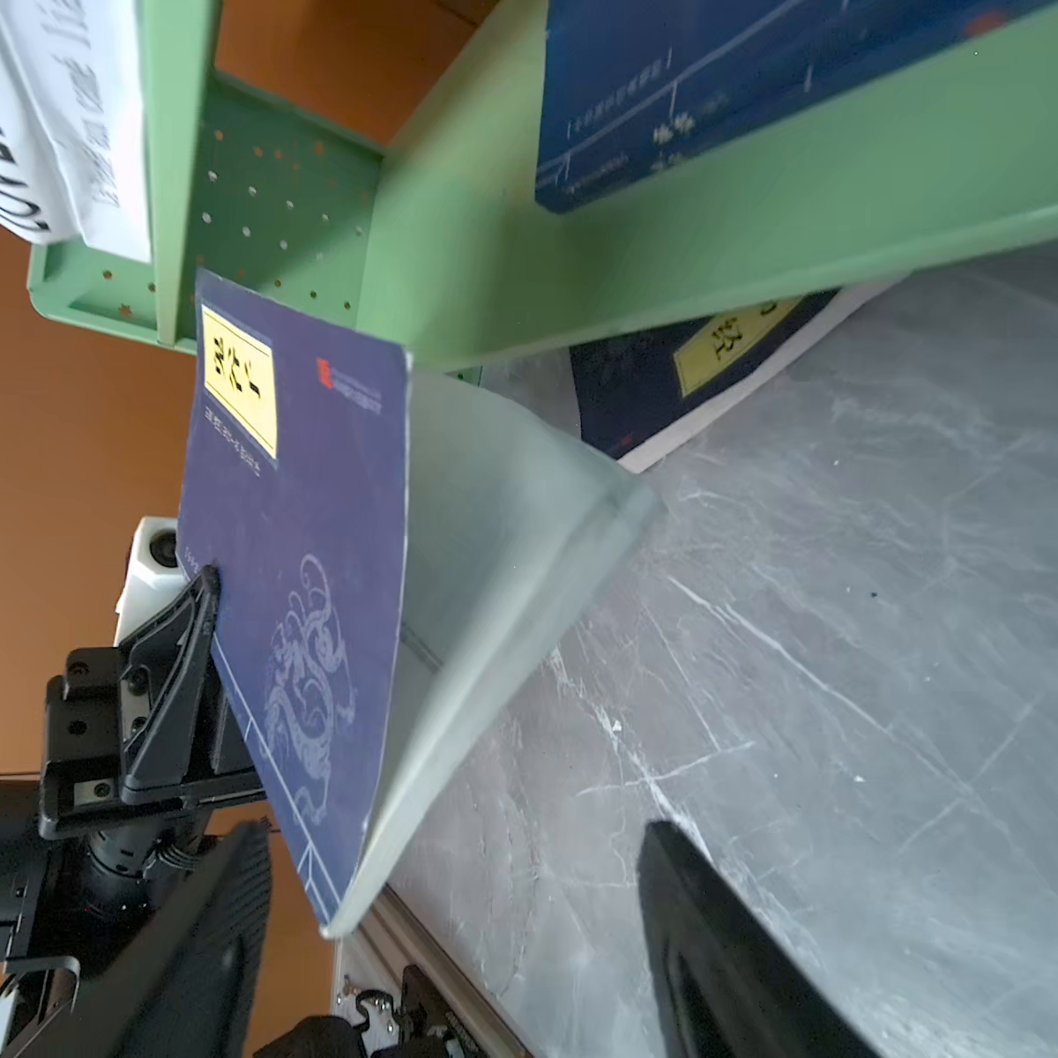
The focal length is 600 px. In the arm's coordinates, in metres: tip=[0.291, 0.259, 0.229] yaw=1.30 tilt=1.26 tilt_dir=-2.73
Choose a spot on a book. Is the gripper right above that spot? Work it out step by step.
Book: pixel (326, 475)
Where the gripper would land: (1056, 797)
Error right in the picture ~ -0.036 m
Error up in the picture ~ 0.073 m
Picture right, in the arm's axes = (cos(yaw), sin(yaw)) = (cos(1.30), sin(1.30)) = (0.267, 0.964)
Picture up, in the arm's axes = (-sin(yaw), cos(yaw)) = (-0.964, 0.267)
Move = error right * picture right + error up * picture up = -0.036 * (0.267, 0.964) + 0.073 * (-0.964, 0.267) = (-0.080, -0.015) m
Target = tip + move = (0.291, 0.259) + (-0.080, -0.015) = (0.211, 0.244) m
Distance to move = sqrt((-0.080)**2 + (-0.015)**2) = 0.081 m
Lined up (within 0.02 m)? 0.081 >= 0.02, so no
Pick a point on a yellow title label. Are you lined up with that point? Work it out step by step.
Yellow title label: pixel (233, 354)
Where the gripper would land: (1056, 797)
Error right in the picture ~ -0.081 m
Error up in the picture ~ 0.127 m
Picture right, in the arm's axes = (cos(yaw), sin(yaw)) = (cos(1.30), sin(1.30)) = (0.267, 0.964)
Picture up, in the arm's axes = (-sin(yaw), cos(yaw)) = (-0.964, 0.267)
Move = error right * picture right + error up * picture up = -0.081 * (0.267, 0.964) + 0.127 * (-0.964, 0.267) = (-0.144, -0.044) m
Target = tip + move = (0.291, 0.259) + (-0.144, -0.044) = (0.147, 0.215) m
Distance to move = sqrt((-0.144)**2 + (-0.044)**2) = 0.151 m
Lined up (within 0.02 m)? 0.151 >= 0.02, so no
